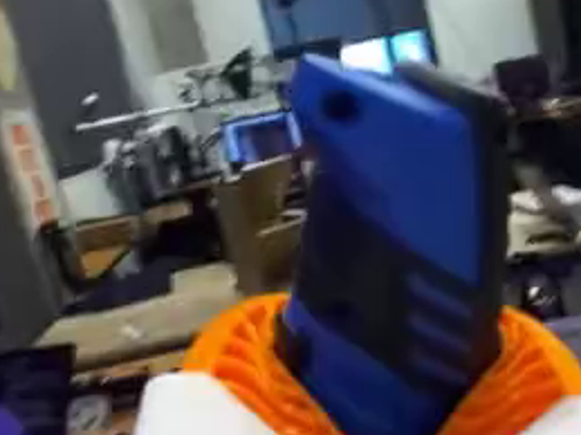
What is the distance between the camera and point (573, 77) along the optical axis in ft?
21.49

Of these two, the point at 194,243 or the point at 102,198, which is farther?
the point at 102,198

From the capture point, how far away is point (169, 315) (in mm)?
2154

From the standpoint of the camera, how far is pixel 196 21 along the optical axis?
6.87m

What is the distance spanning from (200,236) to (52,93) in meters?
1.47

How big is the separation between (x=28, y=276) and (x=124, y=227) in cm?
102.8

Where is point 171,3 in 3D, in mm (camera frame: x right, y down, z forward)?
(-937, -1718, 6789)

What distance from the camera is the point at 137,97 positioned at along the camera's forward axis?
6027 millimetres

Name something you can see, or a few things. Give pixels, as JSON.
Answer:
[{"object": "screwdriver", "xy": [398, 238]}]

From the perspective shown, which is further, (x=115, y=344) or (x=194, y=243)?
(x=194, y=243)

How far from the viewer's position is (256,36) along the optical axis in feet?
22.68

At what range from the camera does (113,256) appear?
3.48 m

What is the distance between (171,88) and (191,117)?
0.53 metres

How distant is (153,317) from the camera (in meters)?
2.16

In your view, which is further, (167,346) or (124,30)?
(124,30)

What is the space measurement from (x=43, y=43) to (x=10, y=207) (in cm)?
227.3

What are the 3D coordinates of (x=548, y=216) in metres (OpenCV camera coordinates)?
(0.818, -0.004, 2.537)

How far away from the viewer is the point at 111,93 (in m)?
5.53
